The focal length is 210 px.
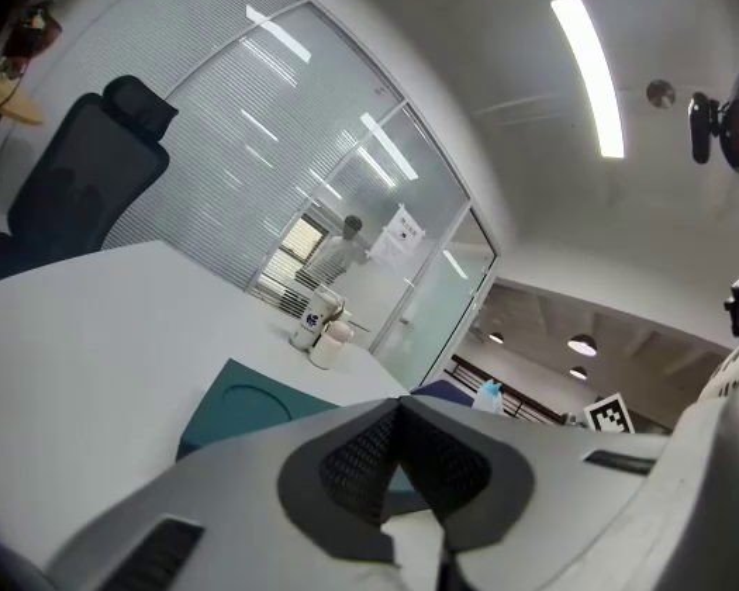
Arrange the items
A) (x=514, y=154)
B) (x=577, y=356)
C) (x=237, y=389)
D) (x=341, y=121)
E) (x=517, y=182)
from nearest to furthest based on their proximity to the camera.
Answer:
1. (x=237, y=389)
2. (x=341, y=121)
3. (x=514, y=154)
4. (x=517, y=182)
5. (x=577, y=356)

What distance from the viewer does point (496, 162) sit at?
1.835m

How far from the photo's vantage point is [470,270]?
2.168 metres

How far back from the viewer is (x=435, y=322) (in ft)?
6.922

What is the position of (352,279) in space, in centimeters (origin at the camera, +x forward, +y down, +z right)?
(149.5, -11.5, -12.0)

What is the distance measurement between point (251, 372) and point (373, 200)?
137.5cm

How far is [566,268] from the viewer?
1.773 metres

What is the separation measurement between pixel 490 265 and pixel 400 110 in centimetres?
196.3

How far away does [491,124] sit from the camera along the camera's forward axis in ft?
5.363

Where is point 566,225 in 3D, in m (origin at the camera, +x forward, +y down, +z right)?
(1.965, -0.903, 2.504)

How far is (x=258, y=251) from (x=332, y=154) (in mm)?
738

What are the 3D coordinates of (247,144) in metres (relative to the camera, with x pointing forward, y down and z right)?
(0.933, -0.814, -0.685)

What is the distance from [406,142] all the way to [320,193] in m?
0.776

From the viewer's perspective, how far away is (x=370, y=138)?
1225 mm

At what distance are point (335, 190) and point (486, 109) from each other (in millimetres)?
1668

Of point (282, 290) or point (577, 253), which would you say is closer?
point (282, 290)

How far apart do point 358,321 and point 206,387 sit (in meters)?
1.389

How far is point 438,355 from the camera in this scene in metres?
2.295

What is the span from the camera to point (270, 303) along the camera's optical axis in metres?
1.261

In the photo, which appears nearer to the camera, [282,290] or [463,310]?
[282,290]

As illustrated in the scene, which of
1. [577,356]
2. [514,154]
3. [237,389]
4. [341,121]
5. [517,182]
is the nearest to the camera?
[237,389]

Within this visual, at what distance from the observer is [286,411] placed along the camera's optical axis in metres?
0.223
